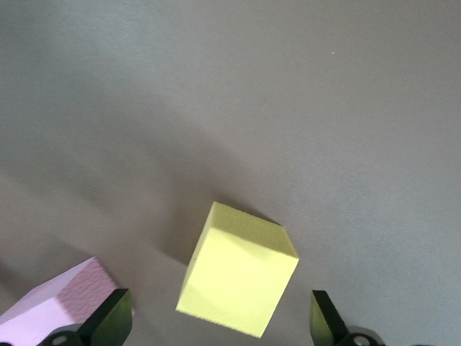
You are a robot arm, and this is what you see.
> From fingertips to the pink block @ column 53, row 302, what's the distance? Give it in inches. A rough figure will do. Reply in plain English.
The pink block @ column 53, row 302 lies roughly 4 in from the fingertips.
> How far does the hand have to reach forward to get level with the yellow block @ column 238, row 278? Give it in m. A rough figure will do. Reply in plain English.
The axial distance from the jaws to the yellow block @ column 238, row 278 is 0.03 m.
